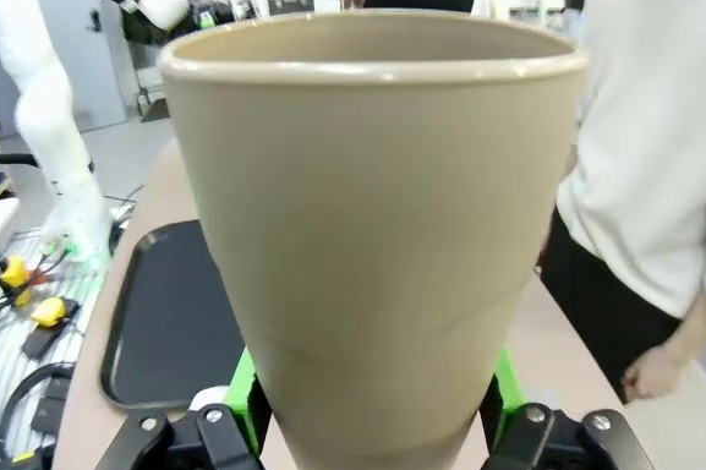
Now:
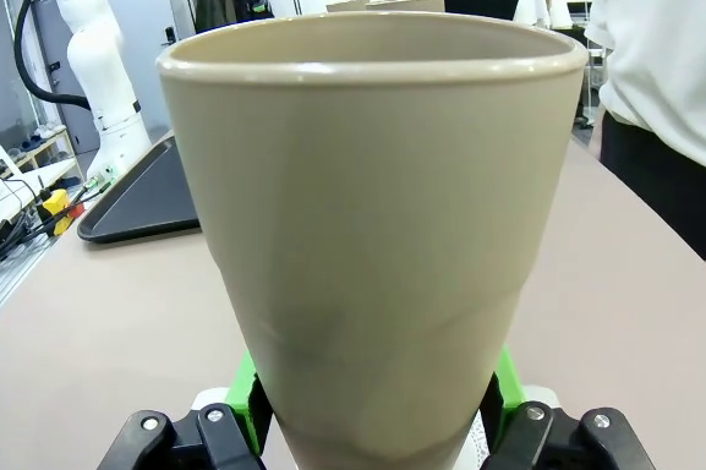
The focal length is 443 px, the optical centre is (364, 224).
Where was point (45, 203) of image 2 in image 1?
[5, 276]
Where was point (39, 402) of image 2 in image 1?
out of view
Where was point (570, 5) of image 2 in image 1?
[512, 11]
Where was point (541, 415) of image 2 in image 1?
on the gripper
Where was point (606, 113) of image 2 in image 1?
[568, 220]
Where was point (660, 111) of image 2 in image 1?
[622, 250]
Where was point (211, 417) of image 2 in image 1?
on the gripper
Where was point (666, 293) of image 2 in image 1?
out of view
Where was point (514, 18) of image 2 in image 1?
hidden
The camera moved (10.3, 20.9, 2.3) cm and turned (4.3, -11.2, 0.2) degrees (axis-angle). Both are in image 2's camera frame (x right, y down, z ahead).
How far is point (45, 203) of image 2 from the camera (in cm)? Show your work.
Same point in image 1: (5, 276)
Lens distortion: too large to triangulate
Depth ≈ 77.7 cm
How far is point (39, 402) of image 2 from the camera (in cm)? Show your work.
Same point in image 1: out of view, so can't triangulate
Depth ≈ 21.8 cm
